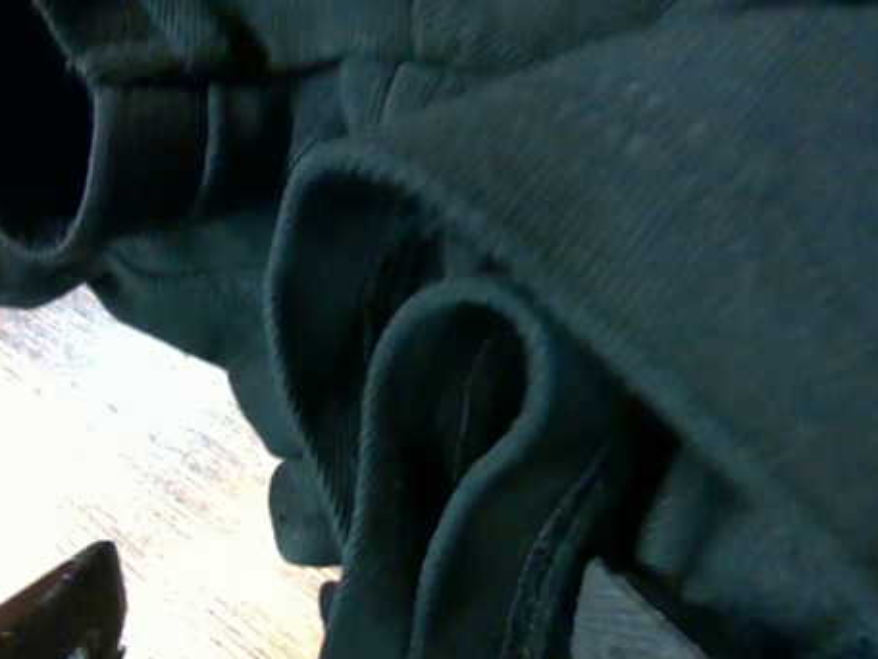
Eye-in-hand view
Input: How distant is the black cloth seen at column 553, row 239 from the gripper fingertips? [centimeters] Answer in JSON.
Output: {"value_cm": 6.4}
